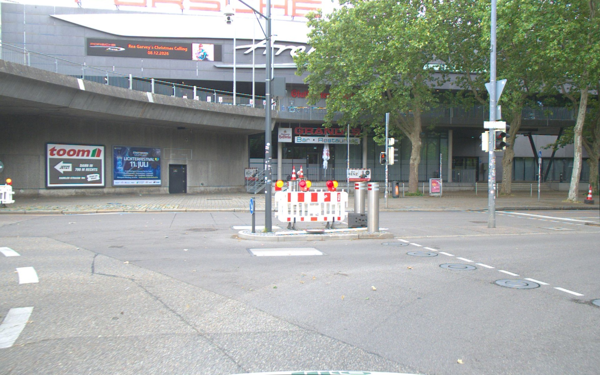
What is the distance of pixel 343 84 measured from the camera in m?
33.8

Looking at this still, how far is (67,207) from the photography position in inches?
987

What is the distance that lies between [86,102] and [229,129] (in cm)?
1203

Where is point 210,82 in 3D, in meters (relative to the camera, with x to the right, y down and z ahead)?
(-10.47, -10.71, 55.76)

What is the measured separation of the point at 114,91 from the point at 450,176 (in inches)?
1159

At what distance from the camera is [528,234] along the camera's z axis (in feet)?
47.5

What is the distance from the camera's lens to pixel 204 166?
40053mm

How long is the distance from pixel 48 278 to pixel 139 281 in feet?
4.79

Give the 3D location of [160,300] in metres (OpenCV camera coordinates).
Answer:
(-1.86, 1.42, 6.48)

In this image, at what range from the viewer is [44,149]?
31.4 m

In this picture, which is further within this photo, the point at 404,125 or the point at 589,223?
the point at 404,125

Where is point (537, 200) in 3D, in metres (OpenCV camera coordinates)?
(14.25, 0.92, 30.92)

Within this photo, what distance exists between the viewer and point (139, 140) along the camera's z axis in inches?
1422

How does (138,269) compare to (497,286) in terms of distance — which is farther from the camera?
(138,269)

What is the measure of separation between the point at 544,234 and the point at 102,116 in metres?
26.1

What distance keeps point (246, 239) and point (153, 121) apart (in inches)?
899

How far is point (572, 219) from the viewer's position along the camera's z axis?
63.8 ft

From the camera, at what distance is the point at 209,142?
4035cm

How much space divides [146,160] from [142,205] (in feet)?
36.3

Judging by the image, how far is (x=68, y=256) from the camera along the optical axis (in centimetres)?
1009

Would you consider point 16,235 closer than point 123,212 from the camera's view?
Yes

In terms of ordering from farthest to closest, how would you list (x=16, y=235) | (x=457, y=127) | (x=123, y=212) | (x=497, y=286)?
(x=457, y=127) → (x=123, y=212) → (x=16, y=235) → (x=497, y=286)

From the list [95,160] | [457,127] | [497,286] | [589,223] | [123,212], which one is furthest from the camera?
[457,127]
